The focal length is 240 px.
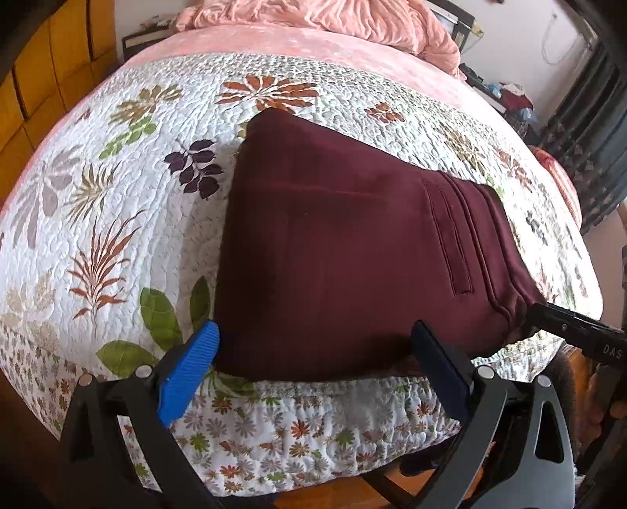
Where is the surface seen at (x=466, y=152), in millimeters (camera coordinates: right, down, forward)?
(298, -210, 376)

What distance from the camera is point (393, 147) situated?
11.84 inches

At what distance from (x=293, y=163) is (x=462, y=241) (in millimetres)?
152

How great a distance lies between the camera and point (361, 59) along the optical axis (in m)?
0.542

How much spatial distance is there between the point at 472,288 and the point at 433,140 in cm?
30.8

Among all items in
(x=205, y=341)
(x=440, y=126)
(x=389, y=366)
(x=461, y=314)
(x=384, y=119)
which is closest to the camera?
(x=205, y=341)

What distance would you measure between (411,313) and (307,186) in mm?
108

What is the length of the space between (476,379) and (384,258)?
9.8 centimetres

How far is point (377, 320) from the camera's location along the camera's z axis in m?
0.131

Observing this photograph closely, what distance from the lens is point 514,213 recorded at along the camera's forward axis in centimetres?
32.8

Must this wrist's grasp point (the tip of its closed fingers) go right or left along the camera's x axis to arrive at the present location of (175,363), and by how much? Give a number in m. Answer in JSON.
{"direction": "left", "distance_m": 0.051}

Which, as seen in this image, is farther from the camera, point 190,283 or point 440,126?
point 440,126

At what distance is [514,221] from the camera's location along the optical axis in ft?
1.029

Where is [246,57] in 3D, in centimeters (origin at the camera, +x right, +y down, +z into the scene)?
(-15.4, -44.4, 37.9)

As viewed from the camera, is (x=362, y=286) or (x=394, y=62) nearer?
(x=362, y=286)

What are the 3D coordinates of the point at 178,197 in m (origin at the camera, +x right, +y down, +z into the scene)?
(-0.127, -0.057, 0.193)

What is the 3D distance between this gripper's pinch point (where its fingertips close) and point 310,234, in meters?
0.050

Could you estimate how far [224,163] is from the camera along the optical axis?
221mm

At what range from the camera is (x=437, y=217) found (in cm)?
18.1

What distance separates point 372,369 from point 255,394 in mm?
78

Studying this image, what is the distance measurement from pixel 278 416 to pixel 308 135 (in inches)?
8.49

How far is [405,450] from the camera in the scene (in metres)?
0.139

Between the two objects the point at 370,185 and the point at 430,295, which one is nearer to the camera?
the point at 430,295

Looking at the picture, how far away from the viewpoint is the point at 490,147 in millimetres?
438

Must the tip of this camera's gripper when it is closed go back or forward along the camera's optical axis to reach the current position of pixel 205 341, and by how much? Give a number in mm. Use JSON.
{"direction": "back", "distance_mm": 38}

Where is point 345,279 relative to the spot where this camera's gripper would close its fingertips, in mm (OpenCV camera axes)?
(17, -23, 6)

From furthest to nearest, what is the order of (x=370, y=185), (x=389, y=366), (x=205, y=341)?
(x=370, y=185) > (x=389, y=366) > (x=205, y=341)
